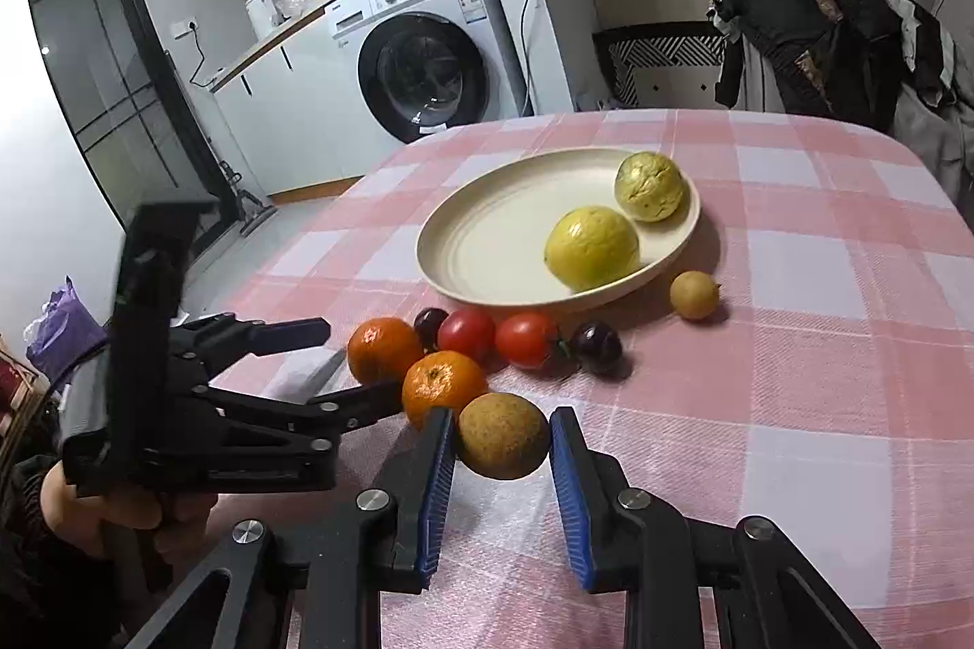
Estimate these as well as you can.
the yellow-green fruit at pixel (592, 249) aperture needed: 50 mm
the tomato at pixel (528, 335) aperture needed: 29 mm
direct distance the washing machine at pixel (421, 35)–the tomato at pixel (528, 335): 1208 mm
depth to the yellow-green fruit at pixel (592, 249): 202 mm
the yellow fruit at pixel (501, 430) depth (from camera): 111 mm
